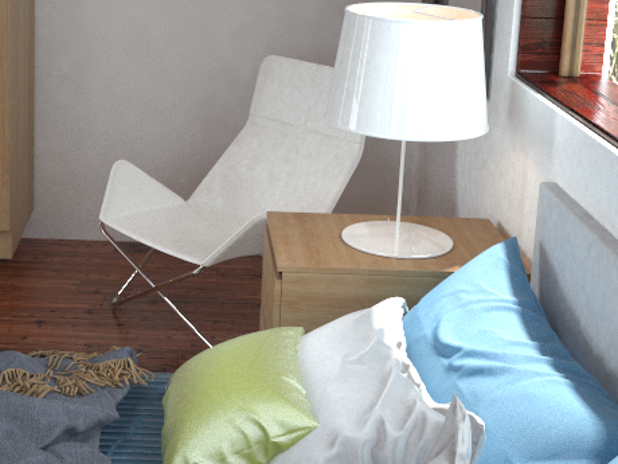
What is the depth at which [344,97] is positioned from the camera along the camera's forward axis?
283 cm

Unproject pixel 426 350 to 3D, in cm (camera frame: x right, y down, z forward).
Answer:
(23, 23, 247)

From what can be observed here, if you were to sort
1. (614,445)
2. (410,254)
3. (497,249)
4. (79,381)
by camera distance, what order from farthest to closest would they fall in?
(410,254) → (497,249) → (79,381) → (614,445)

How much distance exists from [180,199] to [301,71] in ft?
1.93

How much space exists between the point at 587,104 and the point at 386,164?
1.70 m

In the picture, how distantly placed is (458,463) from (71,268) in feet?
8.47

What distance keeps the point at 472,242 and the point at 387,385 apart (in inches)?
38.6

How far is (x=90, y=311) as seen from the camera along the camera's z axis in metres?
3.80

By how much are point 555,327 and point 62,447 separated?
1125mm

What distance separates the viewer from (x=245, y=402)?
2.21 metres

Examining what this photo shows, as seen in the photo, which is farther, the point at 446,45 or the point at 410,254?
the point at 410,254

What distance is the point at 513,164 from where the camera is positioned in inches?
124

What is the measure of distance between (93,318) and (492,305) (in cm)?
164

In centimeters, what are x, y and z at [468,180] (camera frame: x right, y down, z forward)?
(48, -16, 363)

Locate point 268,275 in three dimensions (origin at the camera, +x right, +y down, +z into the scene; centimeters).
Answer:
(-11, 11, 306)

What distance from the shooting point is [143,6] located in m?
4.19

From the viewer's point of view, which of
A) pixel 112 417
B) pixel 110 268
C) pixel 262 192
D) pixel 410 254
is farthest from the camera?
pixel 110 268

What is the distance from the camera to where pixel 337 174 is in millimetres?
3682

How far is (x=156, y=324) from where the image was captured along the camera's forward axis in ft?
12.3

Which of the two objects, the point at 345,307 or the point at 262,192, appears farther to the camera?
the point at 262,192

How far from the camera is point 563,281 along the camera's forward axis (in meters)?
2.63

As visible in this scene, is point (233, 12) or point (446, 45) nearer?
point (446, 45)

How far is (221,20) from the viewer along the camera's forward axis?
13.9 ft
